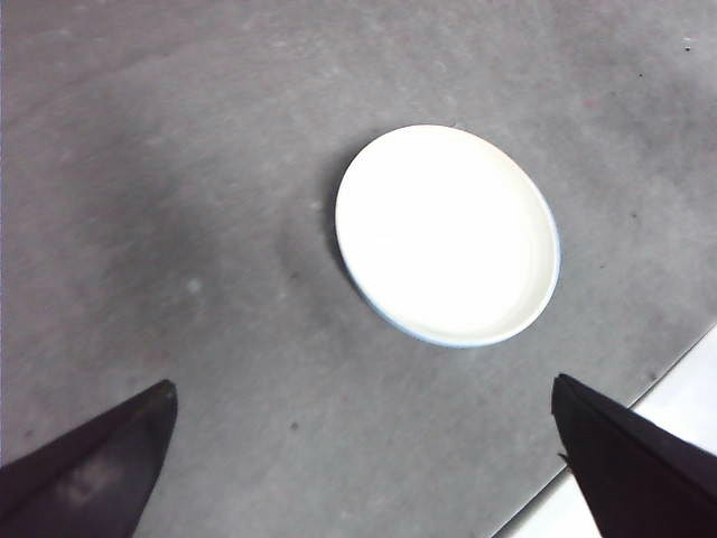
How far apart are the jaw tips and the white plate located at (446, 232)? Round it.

14 inches

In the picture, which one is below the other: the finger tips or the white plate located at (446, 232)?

the finger tips

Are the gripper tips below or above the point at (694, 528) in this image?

above

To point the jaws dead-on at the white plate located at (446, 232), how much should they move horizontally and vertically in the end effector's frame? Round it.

right: 3 inches; down: 2 inches

